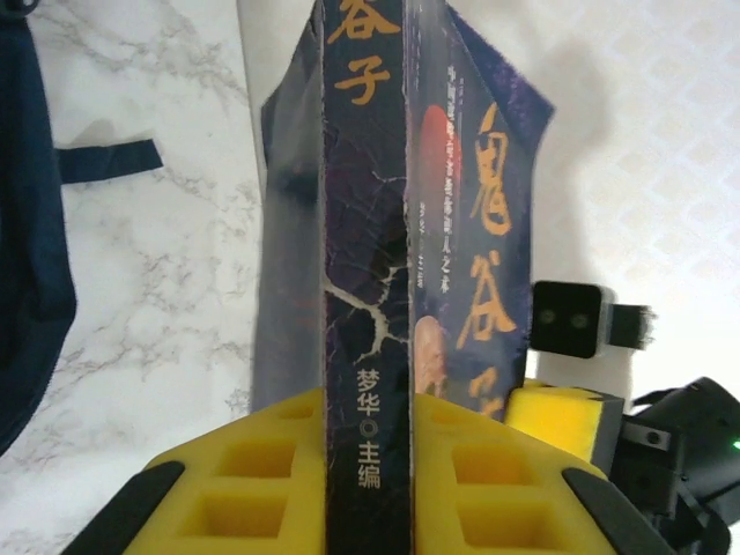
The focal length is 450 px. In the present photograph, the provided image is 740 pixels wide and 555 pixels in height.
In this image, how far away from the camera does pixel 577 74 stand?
52.1 centimetres

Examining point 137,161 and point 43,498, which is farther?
point 137,161

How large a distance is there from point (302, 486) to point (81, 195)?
12.52 inches

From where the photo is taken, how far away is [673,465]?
0.683 feet

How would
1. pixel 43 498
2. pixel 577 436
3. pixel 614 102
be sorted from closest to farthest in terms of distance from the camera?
pixel 577 436
pixel 43 498
pixel 614 102

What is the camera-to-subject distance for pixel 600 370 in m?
0.246

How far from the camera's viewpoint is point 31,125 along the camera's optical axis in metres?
0.205

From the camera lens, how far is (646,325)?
248 mm

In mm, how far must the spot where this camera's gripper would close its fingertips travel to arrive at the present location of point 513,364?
103

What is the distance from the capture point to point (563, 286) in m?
0.256

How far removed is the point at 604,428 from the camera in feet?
0.597

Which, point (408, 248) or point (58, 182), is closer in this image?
point (408, 248)

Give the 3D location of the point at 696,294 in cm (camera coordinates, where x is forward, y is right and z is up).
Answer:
(53.2, 39.0, -2.2)

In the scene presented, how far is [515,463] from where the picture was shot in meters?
0.068

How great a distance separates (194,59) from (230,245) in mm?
191

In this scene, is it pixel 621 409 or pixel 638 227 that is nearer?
pixel 621 409

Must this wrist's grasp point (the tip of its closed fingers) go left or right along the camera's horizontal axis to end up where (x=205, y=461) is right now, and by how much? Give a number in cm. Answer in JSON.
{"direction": "left", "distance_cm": 2.4}

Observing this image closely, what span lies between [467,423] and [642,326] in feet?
0.704

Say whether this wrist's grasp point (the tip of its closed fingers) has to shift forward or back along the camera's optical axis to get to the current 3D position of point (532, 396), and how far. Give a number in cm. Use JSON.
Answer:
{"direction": "forward", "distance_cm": 8.0}

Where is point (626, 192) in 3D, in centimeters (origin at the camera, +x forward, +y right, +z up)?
(53.1, 30.5, 9.8)

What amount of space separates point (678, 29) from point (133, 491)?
0.649 metres

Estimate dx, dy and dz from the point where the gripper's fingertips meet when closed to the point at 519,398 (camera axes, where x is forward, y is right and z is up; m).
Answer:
(0.080, 0.058, -0.018)

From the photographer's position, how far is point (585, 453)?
172mm

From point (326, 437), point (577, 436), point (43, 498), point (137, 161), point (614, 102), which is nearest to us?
point (326, 437)

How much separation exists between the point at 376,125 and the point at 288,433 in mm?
50

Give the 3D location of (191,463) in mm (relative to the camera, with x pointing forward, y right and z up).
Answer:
(64, -25, -27)

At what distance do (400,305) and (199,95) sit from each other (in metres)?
0.468
